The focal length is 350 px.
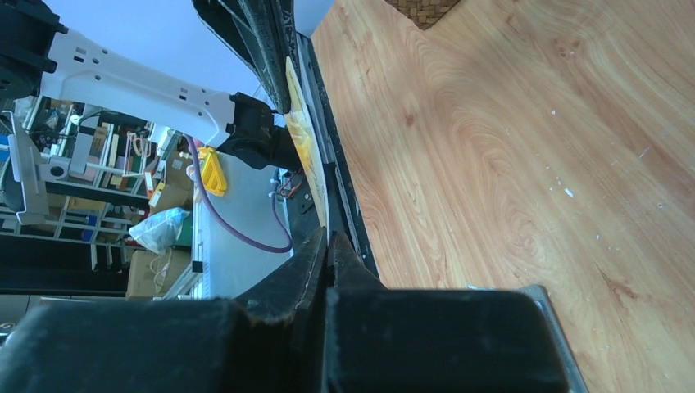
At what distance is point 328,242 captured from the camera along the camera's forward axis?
0.124 metres

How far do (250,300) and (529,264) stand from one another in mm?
269

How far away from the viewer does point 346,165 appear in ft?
1.646

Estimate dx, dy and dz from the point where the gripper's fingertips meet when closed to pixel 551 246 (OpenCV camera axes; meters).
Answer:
(0.166, 0.023, 0.121)

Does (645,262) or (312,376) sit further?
(645,262)

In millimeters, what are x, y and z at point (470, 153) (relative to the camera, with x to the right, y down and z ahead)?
(124, -40, 345)

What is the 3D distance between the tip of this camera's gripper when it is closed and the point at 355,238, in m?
0.309

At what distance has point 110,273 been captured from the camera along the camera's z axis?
4.457m

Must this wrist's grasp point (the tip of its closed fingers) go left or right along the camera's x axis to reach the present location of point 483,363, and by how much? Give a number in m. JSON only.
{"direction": "right", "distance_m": 0.018}

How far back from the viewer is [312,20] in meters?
0.703

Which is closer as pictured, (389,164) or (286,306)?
(286,306)

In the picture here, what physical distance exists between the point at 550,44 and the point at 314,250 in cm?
30.8

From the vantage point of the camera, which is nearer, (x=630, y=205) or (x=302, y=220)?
(x=630, y=205)

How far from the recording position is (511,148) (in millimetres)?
313

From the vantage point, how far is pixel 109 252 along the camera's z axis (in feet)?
15.264

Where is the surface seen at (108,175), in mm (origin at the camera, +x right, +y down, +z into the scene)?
(-2806, -226, 4158)

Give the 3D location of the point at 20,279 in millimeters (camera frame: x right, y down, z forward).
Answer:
(-3522, 928, 3798)

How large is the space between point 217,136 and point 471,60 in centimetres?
32.0

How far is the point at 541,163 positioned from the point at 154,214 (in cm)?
335.6

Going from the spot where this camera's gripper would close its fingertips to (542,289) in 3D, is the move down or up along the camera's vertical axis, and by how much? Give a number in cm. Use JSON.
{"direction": "down", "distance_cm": 5.5}

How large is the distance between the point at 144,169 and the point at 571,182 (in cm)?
410.4

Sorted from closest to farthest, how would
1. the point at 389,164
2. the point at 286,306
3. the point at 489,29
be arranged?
the point at 286,306 < the point at 489,29 < the point at 389,164

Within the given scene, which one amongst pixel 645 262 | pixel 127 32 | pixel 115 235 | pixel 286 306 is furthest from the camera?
pixel 115 235

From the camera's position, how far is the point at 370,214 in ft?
1.441

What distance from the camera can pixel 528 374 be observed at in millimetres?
29

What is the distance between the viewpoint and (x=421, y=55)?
42.8 cm

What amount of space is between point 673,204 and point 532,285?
0.103m
